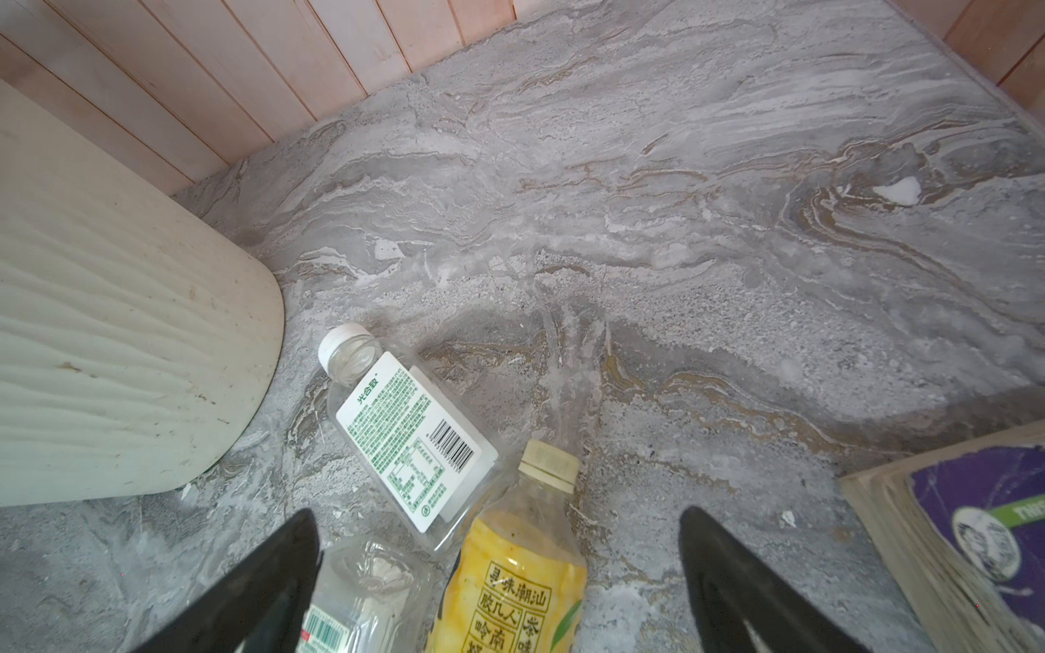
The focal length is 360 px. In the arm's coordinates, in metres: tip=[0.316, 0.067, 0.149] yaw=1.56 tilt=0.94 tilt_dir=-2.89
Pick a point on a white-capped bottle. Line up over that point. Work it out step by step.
White-capped bottle: at (426, 450)
Going straight down, the gripper lands at: (561, 513)
Error right in the image ≈ -0.073 m
Error up in the image ≈ 0.031 m
Image right, in the arm's axes = (cos(yaw), sin(yaw)) = (cos(1.56), sin(1.56)) = (0.011, 1.000)
Image up, in the arm's axes = (-sin(yaw), cos(yaw)) = (-1.000, 0.011)
Move = error right × image right + error up × image up = -0.073 × (0.011, 1.000) + 0.031 × (-1.000, 0.011) = (-0.032, -0.073) m
New position = tip + move = (0.316, 0.067) + (-0.032, -0.073) = (0.284, -0.006) m
Length of the move = √((-0.032)² + (-0.073)²) = 0.080 m
Lined up before moving (within 0.02 m)? 0.080 ≥ 0.02, so no
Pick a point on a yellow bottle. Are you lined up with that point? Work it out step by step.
Yellow bottle: at (513, 597)
Going straight down, the gripper lands at: (561, 513)
Error right in the image ≈ -0.019 m
Error up in the image ≈ -0.029 m
Image right, in the arm's axes = (cos(yaw), sin(yaw)) = (cos(1.56), sin(1.56)) = (0.011, 1.000)
Image up, in the arm's axes = (-sin(yaw), cos(yaw)) = (-1.000, 0.011)
Move = error right × image right + error up × image up = -0.019 × (0.011, 1.000) + (-0.029) × (-1.000, 0.011) = (0.029, -0.019) m
New position = tip + move = (0.316, 0.067) + (0.029, -0.019) = (0.345, 0.048) m
Length of the move = √(0.029² + (-0.019)²) = 0.035 m
Lined up (within 0.02 m)? 0.035 ≥ 0.02, so no
